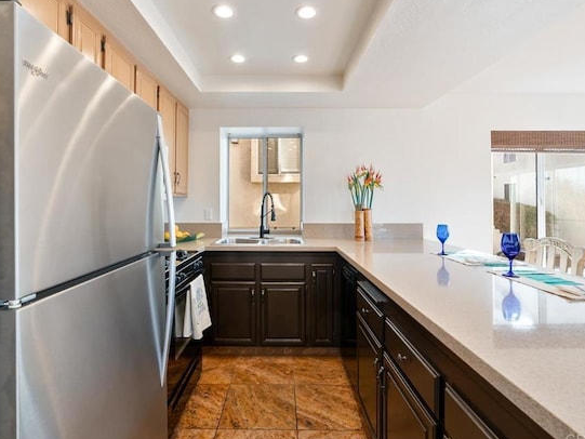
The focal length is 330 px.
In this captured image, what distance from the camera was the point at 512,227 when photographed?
3.61 metres

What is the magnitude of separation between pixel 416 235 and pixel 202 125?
240 cm

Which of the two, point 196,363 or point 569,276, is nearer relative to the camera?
point 569,276

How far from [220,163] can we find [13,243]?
8.96ft

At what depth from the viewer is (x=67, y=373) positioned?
77 cm

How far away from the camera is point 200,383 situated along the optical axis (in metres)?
2.27

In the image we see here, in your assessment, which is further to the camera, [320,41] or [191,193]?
[191,193]

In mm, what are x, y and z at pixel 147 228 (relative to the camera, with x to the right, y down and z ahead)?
(-561, 35, 1228)

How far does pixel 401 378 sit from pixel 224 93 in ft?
8.29

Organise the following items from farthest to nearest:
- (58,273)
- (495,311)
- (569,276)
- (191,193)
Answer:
1. (191,193)
2. (569,276)
3. (495,311)
4. (58,273)

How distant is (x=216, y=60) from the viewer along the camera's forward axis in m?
2.51

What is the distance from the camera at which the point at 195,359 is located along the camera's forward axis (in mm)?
2170

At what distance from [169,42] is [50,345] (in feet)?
6.42

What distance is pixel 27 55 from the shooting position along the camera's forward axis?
637mm

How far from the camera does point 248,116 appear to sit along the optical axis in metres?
3.25

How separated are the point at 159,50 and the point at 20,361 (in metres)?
1.96

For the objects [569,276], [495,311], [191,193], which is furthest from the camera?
[191,193]

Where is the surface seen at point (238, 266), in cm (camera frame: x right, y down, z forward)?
(-45, 39, 267)

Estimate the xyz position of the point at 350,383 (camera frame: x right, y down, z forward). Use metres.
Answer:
(0.40, 1.13, 2.30)

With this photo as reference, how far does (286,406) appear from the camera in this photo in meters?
2.04

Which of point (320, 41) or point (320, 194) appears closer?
point (320, 41)

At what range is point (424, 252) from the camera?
2264 mm

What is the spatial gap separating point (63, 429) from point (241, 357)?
2.04 m
